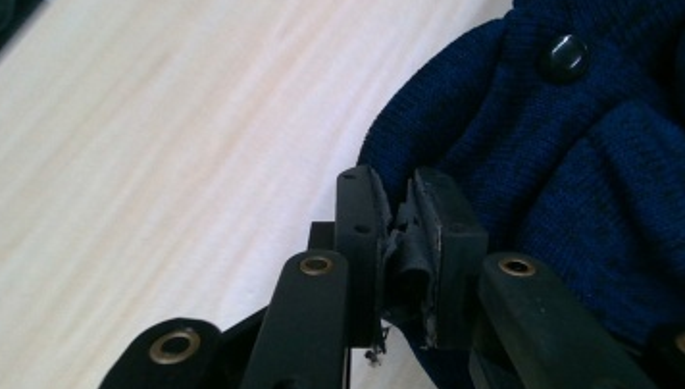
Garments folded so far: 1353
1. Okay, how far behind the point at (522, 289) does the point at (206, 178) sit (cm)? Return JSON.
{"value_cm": 14.1}
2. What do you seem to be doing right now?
I seem to be handling a piece of dark blue clothing on a table.
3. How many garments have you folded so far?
1353 garments
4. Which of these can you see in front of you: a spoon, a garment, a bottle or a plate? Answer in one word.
Garment
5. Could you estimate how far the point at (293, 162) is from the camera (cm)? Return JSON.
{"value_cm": 19.4}
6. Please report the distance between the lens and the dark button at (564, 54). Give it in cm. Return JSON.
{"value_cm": 8.8}
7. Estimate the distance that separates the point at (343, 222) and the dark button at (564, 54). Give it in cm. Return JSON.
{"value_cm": 6.0}
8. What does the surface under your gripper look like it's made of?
Light-coloured wood
